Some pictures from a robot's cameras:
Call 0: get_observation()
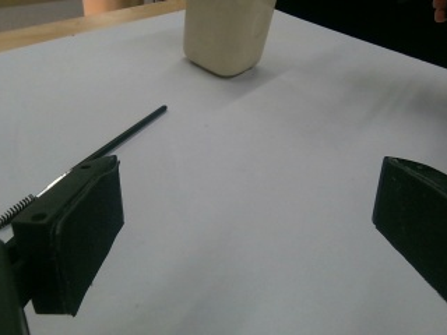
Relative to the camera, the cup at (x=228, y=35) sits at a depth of 32.3 cm.
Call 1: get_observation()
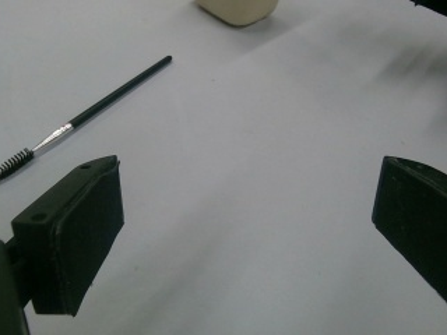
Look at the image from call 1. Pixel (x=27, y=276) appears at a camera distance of 6.4 cm.
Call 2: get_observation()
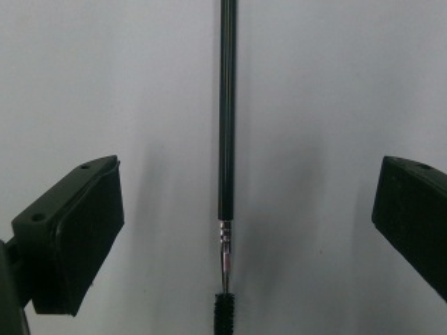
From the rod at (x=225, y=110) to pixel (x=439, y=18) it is 8.6 cm.
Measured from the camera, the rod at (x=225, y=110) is 11.5 cm away.
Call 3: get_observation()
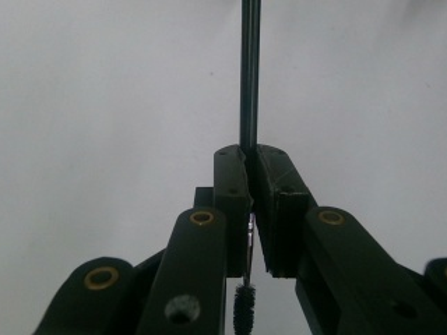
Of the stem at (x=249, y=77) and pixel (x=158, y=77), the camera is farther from pixel (x=158, y=77).
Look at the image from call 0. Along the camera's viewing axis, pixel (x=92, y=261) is 7.7 cm out.
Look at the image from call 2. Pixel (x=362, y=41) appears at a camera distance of 11.4 cm.
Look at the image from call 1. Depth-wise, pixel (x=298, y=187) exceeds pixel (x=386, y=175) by 12.5 cm.
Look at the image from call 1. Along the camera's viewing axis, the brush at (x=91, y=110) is 21.5 cm out.
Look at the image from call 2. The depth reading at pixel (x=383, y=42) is 11.4 cm.
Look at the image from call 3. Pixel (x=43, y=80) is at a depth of 19.8 cm.
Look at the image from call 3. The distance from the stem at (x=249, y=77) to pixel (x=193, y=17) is 15.2 cm.
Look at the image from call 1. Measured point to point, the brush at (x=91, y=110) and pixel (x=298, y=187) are 15.8 cm apart.
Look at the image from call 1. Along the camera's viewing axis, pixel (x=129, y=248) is 16.6 cm out.
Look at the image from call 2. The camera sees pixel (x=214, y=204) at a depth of 12.2 cm.
